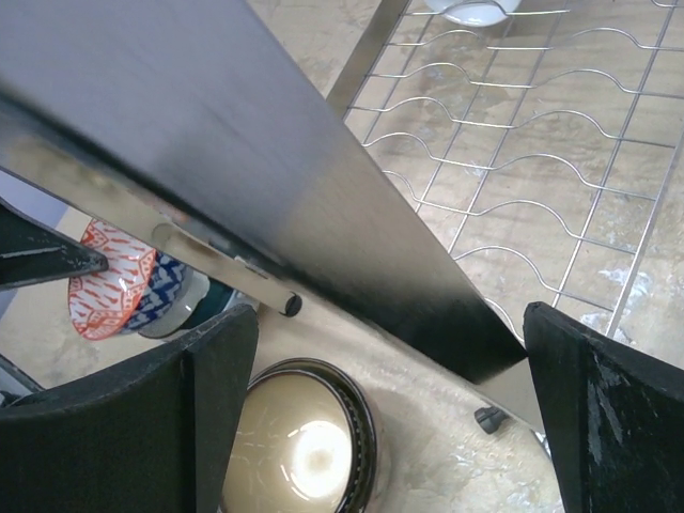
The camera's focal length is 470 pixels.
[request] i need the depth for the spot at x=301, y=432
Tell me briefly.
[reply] Along the camera's viewing axis, the spot at x=301, y=432 is 0.353 metres out.
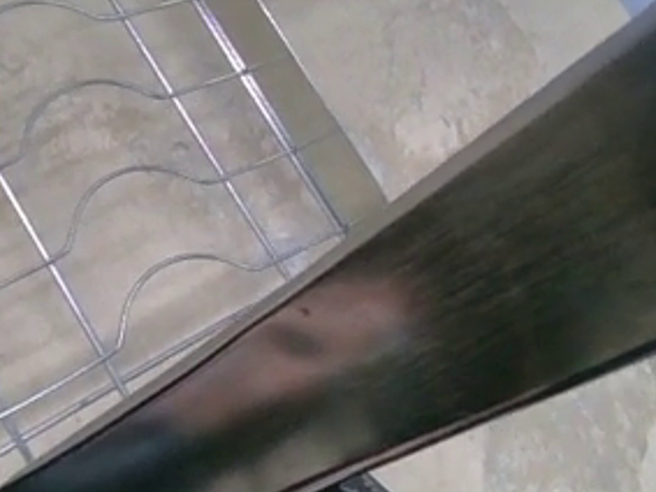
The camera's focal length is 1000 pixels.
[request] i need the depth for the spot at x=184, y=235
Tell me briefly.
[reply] Along the camera's viewing axis, the spot at x=184, y=235 is 0.419 metres out.
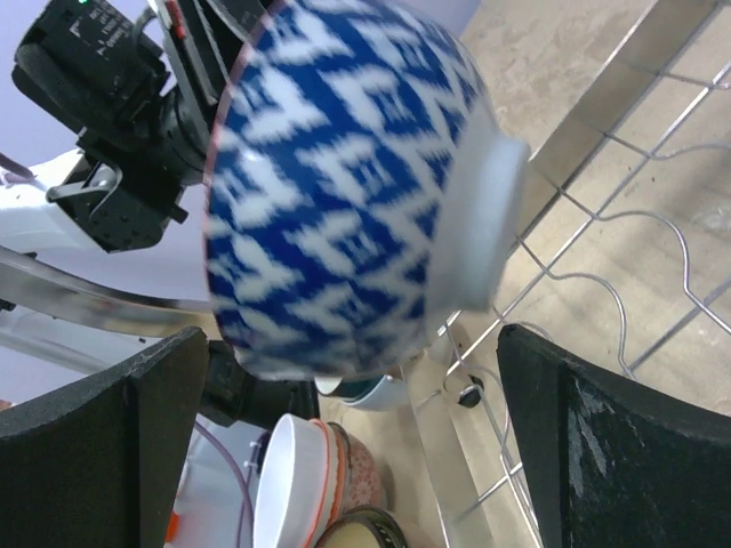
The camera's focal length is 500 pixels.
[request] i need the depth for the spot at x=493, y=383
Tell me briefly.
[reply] Along the camera's viewing axis, the spot at x=493, y=383 is 0.347 metres out.
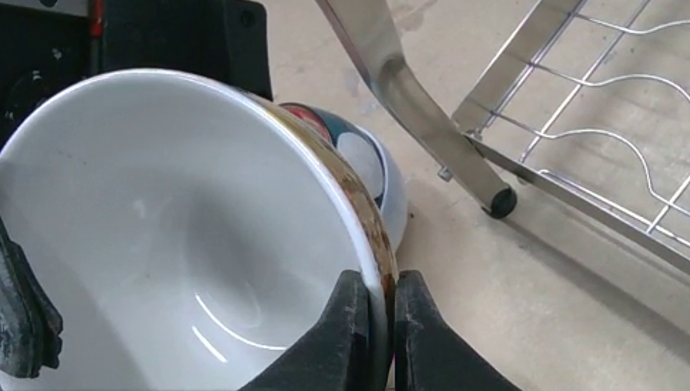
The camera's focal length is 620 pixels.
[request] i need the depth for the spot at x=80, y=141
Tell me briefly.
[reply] Along the camera's viewing axis, the spot at x=80, y=141 is 0.159 metres out.
